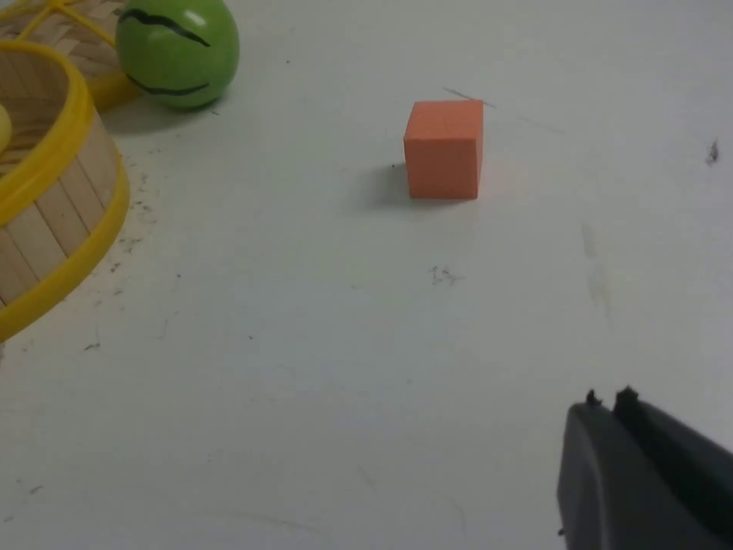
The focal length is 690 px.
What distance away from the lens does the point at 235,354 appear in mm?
292

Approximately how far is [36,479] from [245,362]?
0.091 metres

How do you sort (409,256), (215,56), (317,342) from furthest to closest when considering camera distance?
(215,56) > (409,256) > (317,342)

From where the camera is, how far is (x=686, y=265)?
0.971 feet

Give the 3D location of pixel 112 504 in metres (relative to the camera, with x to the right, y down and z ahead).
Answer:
(-0.092, 0.083, 0.247)

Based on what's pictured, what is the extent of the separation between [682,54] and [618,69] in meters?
0.038

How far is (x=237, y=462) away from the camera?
0.830 ft

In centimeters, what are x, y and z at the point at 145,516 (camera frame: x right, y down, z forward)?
(-7.8, 8.6, 24.2)

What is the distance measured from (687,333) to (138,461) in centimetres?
21.4

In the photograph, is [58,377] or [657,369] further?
[58,377]

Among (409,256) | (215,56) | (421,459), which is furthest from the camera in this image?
(215,56)

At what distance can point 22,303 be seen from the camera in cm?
31.6

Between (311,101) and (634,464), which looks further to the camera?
(311,101)

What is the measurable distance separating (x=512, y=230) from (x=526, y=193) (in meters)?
0.028

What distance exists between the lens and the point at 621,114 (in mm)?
380

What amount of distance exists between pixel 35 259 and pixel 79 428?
0.088 metres

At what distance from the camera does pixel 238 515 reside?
23.8 centimetres

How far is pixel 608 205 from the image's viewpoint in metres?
0.329

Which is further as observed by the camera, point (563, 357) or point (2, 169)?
point (2, 169)

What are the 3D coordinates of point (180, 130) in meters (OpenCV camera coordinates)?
(-0.118, -0.092, 0.436)

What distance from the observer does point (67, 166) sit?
1.053ft

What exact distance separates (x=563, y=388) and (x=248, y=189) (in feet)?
0.664

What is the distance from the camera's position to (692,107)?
0.376 m
